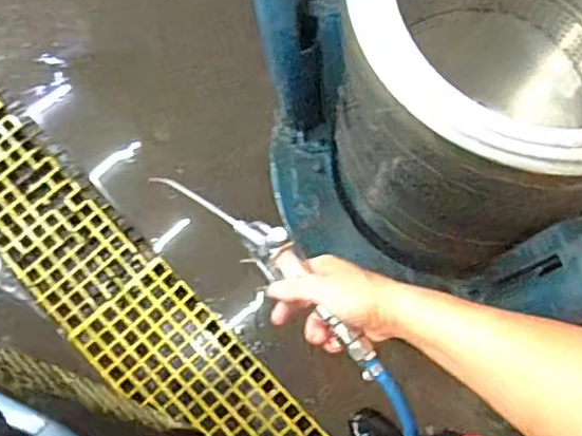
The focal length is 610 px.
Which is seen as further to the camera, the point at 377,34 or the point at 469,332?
the point at 377,34

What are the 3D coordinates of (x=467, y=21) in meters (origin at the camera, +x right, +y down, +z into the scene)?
(0.347, -0.380, 1.161)

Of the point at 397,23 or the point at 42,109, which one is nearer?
the point at 397,23

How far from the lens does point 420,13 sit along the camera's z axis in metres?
1.16

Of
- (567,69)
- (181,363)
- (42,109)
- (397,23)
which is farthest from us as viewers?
(42,109)

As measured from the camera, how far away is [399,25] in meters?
0.69

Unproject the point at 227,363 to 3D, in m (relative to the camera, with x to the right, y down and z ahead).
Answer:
(-0.060, 0.144, 0.598)

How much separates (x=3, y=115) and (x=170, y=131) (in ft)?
1.31

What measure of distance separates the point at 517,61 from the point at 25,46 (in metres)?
1.20

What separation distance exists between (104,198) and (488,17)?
3.225ft

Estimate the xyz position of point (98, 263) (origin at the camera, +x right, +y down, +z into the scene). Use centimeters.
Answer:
(-45.5, 11.2, 150.0)

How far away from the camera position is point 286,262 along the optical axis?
56.7 cm

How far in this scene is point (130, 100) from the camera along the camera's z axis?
1677mm

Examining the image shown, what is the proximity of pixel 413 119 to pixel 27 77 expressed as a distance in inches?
48.98

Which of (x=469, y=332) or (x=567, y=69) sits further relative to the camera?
(x=567, y=69)

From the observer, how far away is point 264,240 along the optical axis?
57.4cm

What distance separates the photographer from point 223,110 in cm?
167.0

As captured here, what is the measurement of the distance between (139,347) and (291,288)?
0.18 m

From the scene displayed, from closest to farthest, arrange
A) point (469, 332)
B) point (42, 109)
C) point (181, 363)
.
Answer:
point (469, 332), point (181, 363), point (42, 109)

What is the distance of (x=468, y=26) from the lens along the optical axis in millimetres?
1170

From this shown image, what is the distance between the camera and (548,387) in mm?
411

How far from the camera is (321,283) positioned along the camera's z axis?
0.55 meters

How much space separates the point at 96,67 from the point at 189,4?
0.30 metres
